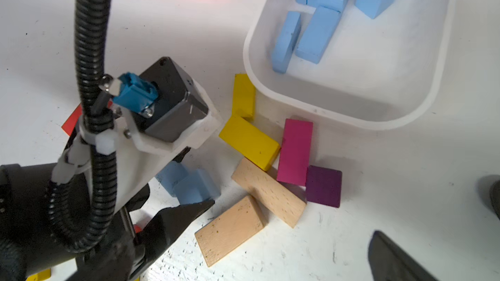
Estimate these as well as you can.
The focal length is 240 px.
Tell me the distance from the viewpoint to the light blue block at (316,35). 0.27 meters
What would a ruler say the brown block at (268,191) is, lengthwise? 0.07 meters
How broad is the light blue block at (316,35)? 0.03 meters
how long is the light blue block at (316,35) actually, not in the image 0.06 meters
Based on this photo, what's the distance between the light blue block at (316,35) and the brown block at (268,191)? 0.17 meters
